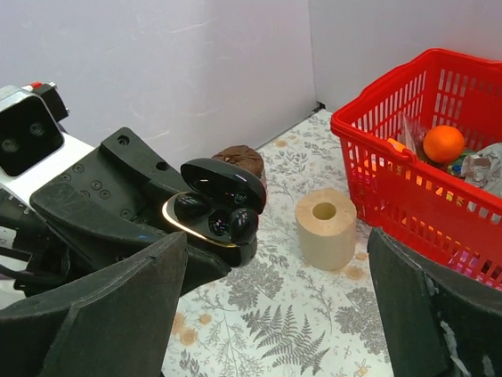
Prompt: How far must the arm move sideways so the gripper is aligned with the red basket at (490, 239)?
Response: 28.3cm right.

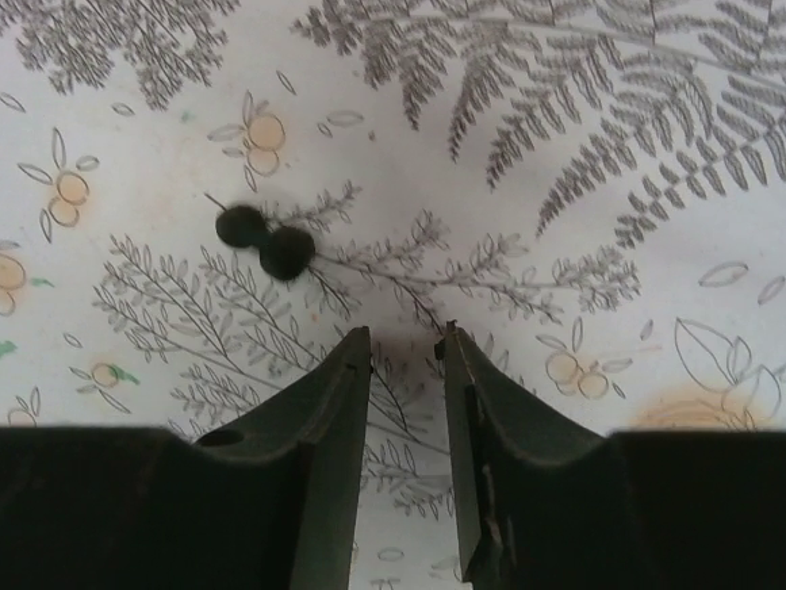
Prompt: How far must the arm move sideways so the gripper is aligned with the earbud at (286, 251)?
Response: 3.4cm left.

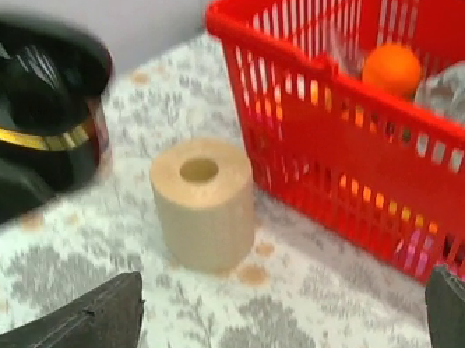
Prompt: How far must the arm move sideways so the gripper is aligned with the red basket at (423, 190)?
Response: 12.1cm right.

